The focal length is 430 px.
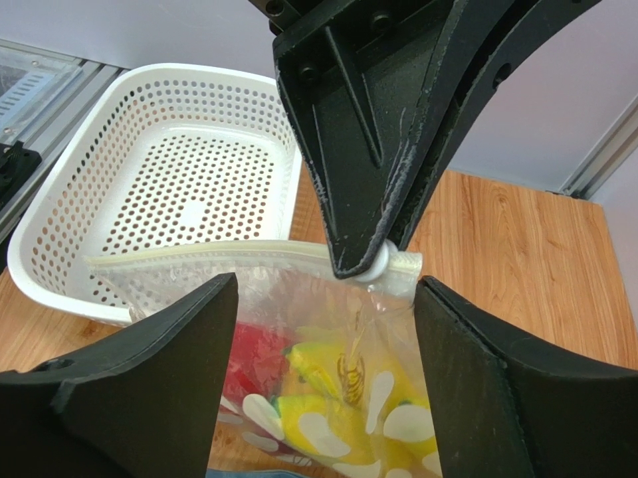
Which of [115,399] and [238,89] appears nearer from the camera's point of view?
[115,399]

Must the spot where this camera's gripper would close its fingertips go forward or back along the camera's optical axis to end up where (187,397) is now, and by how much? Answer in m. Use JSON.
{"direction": "back", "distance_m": 0.050}

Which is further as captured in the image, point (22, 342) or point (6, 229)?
point (6, 229)

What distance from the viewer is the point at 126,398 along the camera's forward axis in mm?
71

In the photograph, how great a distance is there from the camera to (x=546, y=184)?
68.5 cm

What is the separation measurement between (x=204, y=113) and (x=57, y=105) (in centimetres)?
21.3

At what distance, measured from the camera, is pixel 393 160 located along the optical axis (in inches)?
5.11

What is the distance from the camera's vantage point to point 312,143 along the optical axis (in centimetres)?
14.7

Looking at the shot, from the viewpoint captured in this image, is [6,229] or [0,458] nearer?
[0,458]

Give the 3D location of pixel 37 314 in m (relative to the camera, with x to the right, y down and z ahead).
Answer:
(-0.281, 0.075, 0.427)

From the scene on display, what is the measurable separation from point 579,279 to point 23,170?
0.700 m

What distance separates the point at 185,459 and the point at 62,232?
409 millimetres

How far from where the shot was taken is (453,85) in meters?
0.125

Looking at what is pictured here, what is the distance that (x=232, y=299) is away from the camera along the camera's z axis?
0.473 ft

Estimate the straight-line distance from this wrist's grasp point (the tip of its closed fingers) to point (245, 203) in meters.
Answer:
0.403

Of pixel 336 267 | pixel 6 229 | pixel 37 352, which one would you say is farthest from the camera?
pixel 6 229

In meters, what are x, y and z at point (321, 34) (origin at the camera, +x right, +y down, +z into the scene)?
(0.001, -0.067, 0.139)

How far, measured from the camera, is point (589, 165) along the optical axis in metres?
0.630

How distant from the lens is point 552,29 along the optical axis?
0.135 m

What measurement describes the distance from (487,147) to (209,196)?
0.422 meters

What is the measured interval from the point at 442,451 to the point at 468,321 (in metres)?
0.041

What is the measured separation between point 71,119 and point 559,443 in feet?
2.234

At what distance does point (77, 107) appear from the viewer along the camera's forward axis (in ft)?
2.000

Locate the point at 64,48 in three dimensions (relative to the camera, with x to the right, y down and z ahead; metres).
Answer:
(-0.398, -0.299, 0.667)

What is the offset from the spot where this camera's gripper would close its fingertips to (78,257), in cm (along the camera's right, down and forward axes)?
(-25.6, 0.3, 30.5)

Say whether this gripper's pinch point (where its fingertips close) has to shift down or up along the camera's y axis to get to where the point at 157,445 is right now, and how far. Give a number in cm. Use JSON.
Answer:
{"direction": "down", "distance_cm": 2.4}

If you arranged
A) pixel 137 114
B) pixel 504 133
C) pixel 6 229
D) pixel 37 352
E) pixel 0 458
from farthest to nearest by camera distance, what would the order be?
pixel 504 133 > pixel 137 114 > pixel 6 229 > pixel 37 352 > pixel 0 458
